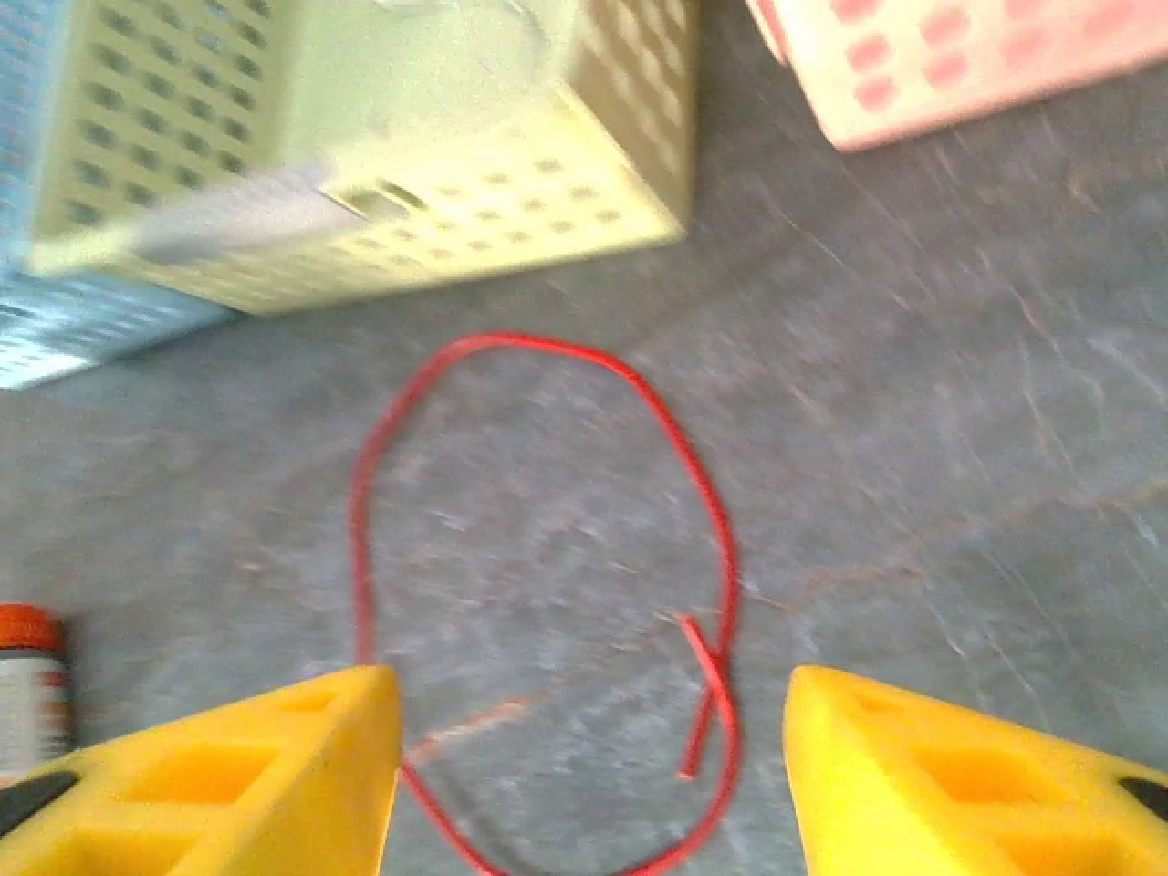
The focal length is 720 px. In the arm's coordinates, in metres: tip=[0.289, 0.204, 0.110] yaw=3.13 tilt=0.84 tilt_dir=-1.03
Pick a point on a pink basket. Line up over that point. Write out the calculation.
Pink basket: pixel (886, 68)
Going straight down, the gripper lands at: (790, 655)
Gap right in the picture ≈ 0.039 m
Gap up in the picture ≈ 0.124 m
Picture right, in the arm's axes = (cos(yaw), sin(yaw)) = (cos(3.13), sin(3.13)) = (-1.000, 0.012)
Picture up, in the arm's axes = (-sin(yaw), cos(yaw)) = (-0.012, -1.000)
Move = gap right × picture right + gap up × picture up = 0.039 × (-1.000, 0.012) + 0.124 × (-0.012, -1.000) = (-0.040, -0.124) m
Target = tip + move = (0.289, 0.204) + (-0.040, -0.124) = (0.249, 0.080) m
Distance to move = √((-0.040)² + (-0.124)²) = 0.130 m
Lined up before moving (within 0.02 m)? 0.130 ≥ 0.02, so no
